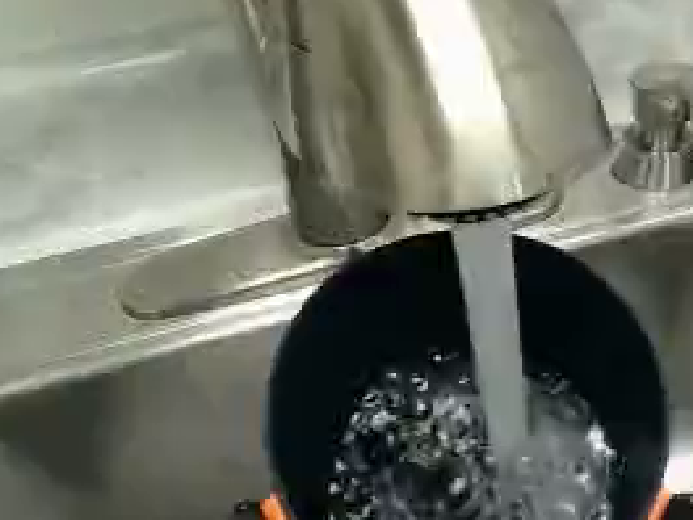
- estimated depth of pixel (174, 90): 0.407 m
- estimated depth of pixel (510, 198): 0.105 m
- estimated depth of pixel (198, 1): 0.404 m
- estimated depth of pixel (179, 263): 0.392 m
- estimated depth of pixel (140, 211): 0.440 m
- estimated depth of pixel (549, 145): 0.106 m
